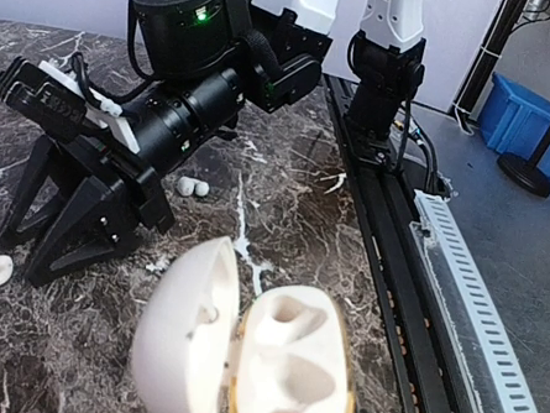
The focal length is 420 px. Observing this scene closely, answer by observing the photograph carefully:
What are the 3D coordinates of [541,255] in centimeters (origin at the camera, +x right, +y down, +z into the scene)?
(33.2, 6.1, 45.5)

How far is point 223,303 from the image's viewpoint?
91mm

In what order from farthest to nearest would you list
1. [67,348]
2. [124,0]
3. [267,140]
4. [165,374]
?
1. [124,0]
2. [267,140]
3. [67,348]
4. [165,374]

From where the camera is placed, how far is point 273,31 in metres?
0.304

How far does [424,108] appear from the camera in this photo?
0.756 m

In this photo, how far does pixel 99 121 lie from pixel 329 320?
19.2 centimetres

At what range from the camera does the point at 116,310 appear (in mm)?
249

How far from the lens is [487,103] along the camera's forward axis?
0.740 m

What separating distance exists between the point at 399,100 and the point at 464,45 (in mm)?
320

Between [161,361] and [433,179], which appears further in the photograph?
[433,179]

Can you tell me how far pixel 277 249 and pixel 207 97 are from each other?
0.132 m

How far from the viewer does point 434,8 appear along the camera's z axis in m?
0.661

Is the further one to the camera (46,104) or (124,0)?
(124,0)

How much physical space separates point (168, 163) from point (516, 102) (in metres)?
0.623

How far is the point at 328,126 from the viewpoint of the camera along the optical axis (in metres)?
0.557

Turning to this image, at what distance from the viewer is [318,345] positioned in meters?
0.083

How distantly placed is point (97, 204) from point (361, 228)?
0.821 ft

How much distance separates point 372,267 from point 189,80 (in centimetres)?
21.2

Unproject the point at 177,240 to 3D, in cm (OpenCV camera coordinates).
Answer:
(-7.3, 2.5, 31.3)

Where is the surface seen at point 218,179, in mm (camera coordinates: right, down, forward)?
(-52, -24, 389)

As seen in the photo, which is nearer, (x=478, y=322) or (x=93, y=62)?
(x=478, y=322)

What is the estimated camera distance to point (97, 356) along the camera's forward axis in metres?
0.220

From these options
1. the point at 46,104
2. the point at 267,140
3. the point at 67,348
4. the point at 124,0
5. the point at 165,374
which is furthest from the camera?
the point at 124,0
